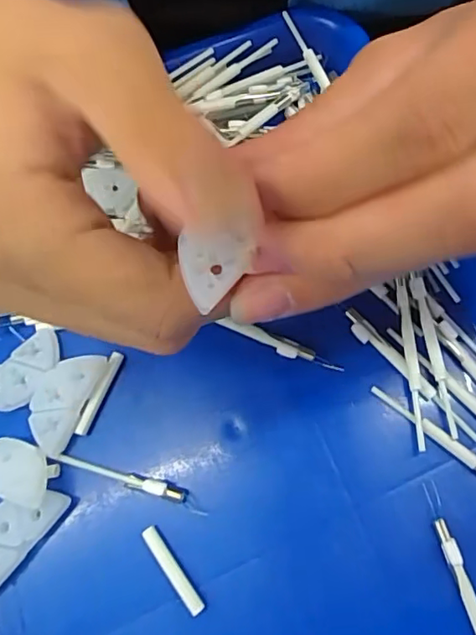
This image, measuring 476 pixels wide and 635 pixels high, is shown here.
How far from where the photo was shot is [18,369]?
23.4 cm

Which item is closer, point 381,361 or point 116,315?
point 116,315

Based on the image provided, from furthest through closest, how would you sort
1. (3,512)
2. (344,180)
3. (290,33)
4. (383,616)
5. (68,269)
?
(290,33), (3,512), (383,616), (68,269), (344,180)

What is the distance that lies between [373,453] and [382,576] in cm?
4.2

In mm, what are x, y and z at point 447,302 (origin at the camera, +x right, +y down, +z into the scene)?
(87, -7, 217)

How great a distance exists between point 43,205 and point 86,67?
0.03 m

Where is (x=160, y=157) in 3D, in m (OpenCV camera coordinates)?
(-0.016, -0.033, 0.113)

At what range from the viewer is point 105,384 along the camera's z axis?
23.0cm

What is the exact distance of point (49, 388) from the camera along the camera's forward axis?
0.751 ft

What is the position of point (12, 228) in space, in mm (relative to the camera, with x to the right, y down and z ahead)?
(-50, -21, 129)

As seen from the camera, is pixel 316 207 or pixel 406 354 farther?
pixel 406 354

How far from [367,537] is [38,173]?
0.17 meters

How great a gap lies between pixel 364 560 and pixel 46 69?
0.19 m

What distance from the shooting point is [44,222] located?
5.16 inches

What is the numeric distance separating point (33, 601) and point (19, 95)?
176mm

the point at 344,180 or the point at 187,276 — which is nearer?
the point at 344,180

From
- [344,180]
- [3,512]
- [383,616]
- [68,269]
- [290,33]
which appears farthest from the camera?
[290,33]

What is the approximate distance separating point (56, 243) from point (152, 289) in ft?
0.08

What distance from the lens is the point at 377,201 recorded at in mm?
106

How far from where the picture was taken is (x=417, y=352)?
211 mm

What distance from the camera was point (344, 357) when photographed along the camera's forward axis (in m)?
0.22

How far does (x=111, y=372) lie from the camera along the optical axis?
9.12 inches

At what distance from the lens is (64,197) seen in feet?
0.44
